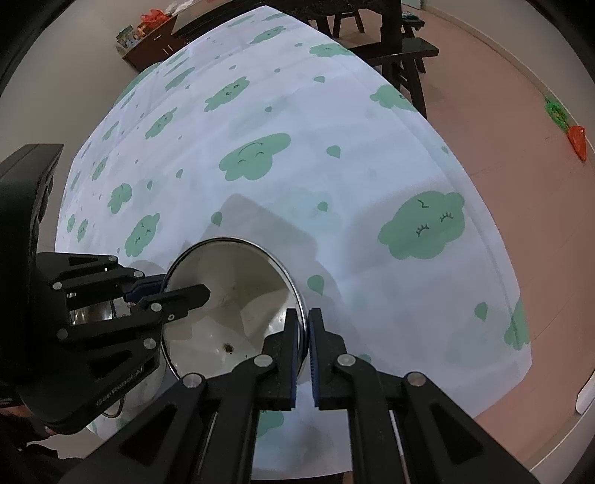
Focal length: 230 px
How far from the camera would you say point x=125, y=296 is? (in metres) 0.114 m
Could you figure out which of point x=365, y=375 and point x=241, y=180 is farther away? point x=241, y=180
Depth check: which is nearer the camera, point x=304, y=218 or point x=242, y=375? point x=242, y=375
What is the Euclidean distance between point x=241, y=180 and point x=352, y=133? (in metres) 0.104 m
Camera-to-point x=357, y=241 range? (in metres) 0.153 m
